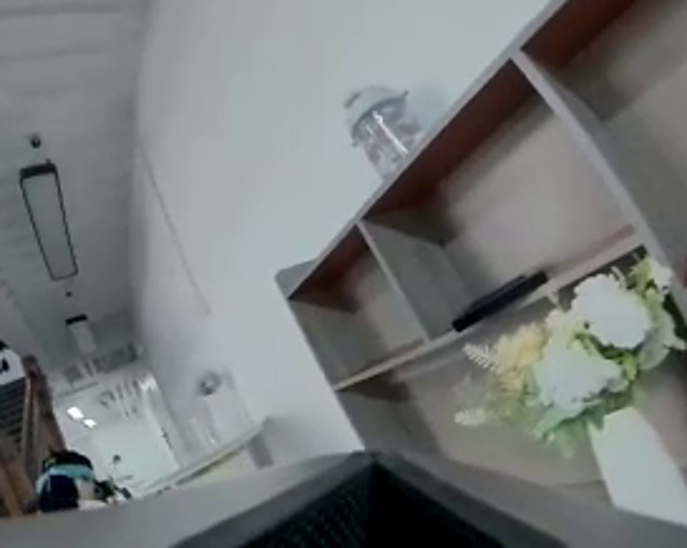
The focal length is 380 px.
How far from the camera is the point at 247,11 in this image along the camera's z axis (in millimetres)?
856

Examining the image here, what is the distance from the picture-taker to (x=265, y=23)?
2.659 feet

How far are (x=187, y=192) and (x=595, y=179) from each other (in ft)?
4.891

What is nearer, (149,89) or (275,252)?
(275,252)

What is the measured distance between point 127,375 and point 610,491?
529.1cm

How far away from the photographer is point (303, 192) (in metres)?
0.869

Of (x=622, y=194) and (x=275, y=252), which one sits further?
(x=275, y=252)

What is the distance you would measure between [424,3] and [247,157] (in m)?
0.670

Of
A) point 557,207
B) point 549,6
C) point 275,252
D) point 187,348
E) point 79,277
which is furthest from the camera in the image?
point 79,277

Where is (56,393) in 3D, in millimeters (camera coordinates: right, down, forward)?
(-3665, 1507, 4132)

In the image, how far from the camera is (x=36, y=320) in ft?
11.093

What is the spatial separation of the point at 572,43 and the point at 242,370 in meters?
1.560

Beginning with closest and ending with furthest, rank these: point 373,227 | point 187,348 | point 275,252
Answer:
point 373,227
point 275,252
point 187,348

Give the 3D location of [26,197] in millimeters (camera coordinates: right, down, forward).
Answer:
(-1629, -387, 1631)

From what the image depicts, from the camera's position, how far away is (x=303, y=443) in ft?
4.284

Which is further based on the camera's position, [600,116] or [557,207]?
[557,207]

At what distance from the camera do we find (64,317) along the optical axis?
144.74 inches

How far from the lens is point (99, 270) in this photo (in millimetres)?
3270

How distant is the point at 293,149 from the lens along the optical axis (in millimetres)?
857

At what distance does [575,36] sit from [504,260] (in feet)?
1.028

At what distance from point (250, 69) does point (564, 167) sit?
0.821m

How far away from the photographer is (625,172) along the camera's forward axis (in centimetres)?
30.6

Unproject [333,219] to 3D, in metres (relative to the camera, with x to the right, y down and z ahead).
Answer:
(-0.022, -0.117, 0.811)
